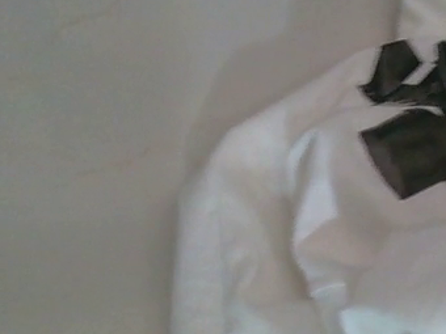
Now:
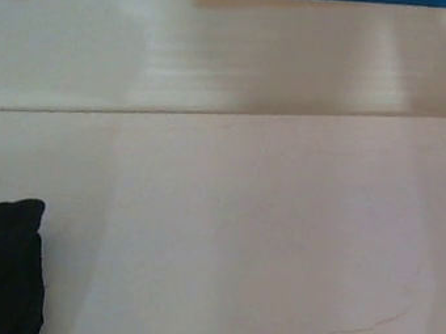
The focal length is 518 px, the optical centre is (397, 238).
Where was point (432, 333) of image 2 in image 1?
[313, 2]
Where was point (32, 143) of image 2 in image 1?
out of view
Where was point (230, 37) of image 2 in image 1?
out of view
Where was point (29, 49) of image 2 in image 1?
out of view
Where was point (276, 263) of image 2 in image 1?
out of view
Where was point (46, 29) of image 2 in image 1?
out of view
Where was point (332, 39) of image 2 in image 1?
out of view
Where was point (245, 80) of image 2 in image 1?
out of view
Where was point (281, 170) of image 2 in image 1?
out of view
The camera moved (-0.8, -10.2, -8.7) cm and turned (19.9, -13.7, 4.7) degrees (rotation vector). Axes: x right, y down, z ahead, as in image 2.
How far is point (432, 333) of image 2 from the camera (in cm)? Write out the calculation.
Match in image 1: (313, 2)
Lens distortion: small
With the camera's turn undone = (313, 2) rotated by (-19.9, 13.7, -4.7) degrees = (430, 200)
Parallax in y = 200 - 333 = -133 px
Pixels from centre = 200 - 238 = -38 px
Depth = (focal length * move down - pixels from centre * move ahead) / parallax = (518 * (-10.2) - (-38) * (-8.7)) / (-133) = (-5283.6 - 330.6) / (-133) = -5614.2 / (-133) = 42.2 cm
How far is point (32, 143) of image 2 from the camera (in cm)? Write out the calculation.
Match in image 1: out of view, so can't triangulate
Depth ≈ 47.4 cm
